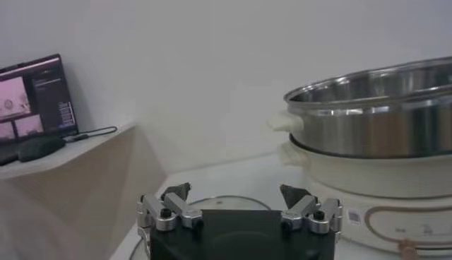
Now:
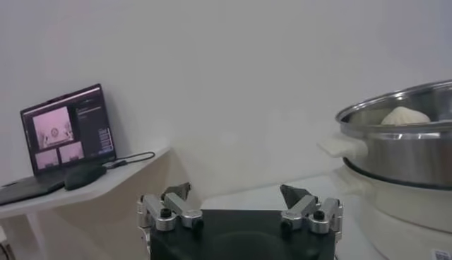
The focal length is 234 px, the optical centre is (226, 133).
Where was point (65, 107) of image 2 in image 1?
[20, 78]
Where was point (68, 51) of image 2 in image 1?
[19, 14]
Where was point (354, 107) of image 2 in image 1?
[302, 89]
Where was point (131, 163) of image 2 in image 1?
[92, 137]
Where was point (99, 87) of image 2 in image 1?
[59, 58]
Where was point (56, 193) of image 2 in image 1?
[10, 165]
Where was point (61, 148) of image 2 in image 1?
[16, 121]
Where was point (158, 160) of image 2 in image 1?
[122, 134]
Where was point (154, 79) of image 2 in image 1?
[118, 52]
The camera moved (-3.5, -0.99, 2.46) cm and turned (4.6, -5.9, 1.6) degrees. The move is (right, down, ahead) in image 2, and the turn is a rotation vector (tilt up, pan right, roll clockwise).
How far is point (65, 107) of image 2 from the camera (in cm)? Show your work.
In image 1: (20, 78)
Lens distortion: small
Corrected for the turn = (20, 78) rotated by (-4.6, 5.9, -1.6) degrees = (61, 106)
Shift in x = 61 - 65 = -4 px, too small to triangulate
Depth ≈ 86.4 cm
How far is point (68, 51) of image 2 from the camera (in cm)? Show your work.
In image 1: (19, 14)
Lens distortion: small
Corrected for the turn = (19, 14) rotated by (-4.6, 5.9, -1.6) degrees = (62, 50)
Shift in x = 62 - 68 = -6 px, too small to triangulate
Depth ≈ 86.3 cm
